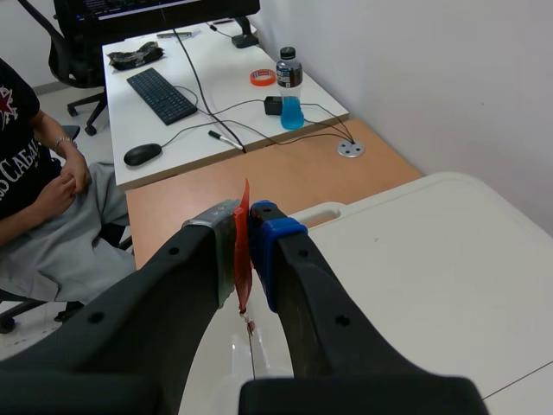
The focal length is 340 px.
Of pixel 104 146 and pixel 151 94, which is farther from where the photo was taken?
pixel 104 146

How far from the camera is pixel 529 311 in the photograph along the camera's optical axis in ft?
1.227

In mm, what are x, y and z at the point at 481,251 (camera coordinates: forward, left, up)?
(430, -257, -58)

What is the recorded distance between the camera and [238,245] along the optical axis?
0.391ft

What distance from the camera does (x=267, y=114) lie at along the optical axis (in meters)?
1.050

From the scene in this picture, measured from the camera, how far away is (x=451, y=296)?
0.393 metres

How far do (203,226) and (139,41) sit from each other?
1735mm

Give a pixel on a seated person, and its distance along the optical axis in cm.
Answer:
(34, 173), 94.8 cm

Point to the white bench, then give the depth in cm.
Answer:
[432, 259], 42.7 cm

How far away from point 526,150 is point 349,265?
398 mm

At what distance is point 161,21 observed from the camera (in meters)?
1.126

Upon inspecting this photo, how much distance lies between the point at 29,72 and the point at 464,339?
3383 millimetres

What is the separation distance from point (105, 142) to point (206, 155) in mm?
1674

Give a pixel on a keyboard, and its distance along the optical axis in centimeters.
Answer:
(162, 93), 117.2 centimeters

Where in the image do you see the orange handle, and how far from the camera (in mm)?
(244, 233), 120 mm

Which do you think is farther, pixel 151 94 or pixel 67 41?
pixel 67 41

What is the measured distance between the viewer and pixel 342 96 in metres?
1.055

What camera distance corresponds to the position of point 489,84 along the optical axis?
23.16 inches

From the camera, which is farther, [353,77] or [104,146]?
[104,146]

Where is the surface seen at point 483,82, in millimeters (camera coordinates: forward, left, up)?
(598, -361, 220)

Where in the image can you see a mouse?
(143, 154)

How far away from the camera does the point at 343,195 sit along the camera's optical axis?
0.812 meters
